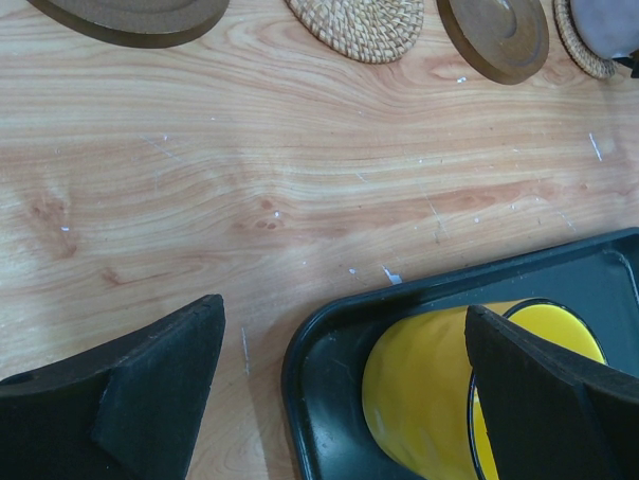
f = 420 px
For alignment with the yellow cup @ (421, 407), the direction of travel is right.
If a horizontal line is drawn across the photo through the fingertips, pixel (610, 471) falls below it.
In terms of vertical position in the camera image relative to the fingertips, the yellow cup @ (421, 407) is further down.
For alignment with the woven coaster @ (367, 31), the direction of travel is right.
